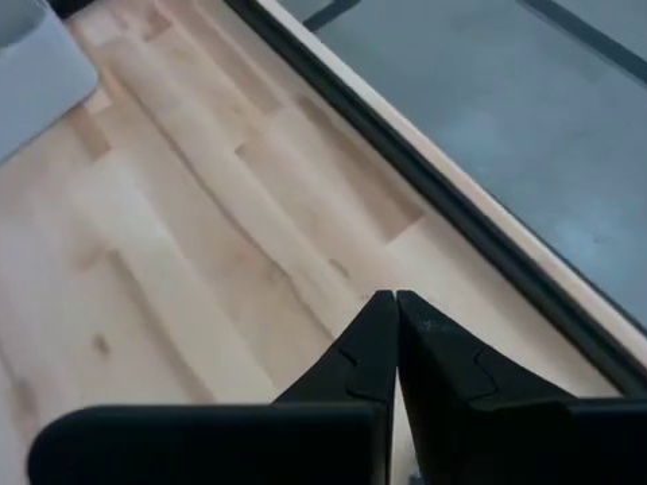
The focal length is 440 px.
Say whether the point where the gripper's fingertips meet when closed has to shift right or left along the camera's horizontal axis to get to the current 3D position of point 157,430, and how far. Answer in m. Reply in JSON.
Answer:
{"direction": "left", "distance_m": 0.032}

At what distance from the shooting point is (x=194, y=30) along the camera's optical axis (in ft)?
1.571

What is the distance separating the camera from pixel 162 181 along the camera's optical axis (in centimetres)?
41.3

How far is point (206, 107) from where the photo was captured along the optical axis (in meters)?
0.437

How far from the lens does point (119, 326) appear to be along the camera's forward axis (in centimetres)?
36.7

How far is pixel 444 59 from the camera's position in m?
1.444

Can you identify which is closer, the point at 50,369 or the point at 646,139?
the point at 50,369

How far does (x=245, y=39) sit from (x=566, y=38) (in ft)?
4.517

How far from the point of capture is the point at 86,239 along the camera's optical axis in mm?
404

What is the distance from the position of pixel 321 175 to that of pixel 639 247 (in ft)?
3.673

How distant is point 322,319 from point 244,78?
257 mm

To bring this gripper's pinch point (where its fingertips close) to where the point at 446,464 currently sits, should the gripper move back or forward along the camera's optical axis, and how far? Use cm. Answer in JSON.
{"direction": "back", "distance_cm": 3.9}

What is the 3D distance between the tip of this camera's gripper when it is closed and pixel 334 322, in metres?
0.233

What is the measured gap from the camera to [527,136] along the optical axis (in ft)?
4.221

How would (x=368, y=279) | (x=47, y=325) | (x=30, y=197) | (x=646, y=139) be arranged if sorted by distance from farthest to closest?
(x=646, y=139) → (x=30, y=197) → (x=47, y=325) → (x=368, y=279)

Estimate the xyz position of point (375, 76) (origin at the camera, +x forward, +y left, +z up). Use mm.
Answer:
(1463, -176, 560)

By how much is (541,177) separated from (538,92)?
1.018ft

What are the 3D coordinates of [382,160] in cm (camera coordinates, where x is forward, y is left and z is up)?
(38.2, -5.2, 7.1)

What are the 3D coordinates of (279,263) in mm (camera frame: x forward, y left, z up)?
(363, 35, -17)

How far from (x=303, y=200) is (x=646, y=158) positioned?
4.183ft

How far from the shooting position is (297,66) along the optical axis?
42.9cm

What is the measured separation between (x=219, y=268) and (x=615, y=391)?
1.013 ft

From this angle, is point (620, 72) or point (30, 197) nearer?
point (30, 197)

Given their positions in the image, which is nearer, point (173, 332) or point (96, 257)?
point (173, 332)

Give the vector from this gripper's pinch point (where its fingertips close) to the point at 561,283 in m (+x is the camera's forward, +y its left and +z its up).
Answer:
(0.196, -0.153, -0.012)

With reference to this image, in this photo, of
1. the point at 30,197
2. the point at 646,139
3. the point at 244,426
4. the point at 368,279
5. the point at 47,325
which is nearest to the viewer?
the point at 244,426

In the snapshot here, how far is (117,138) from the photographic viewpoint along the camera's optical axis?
441 mm
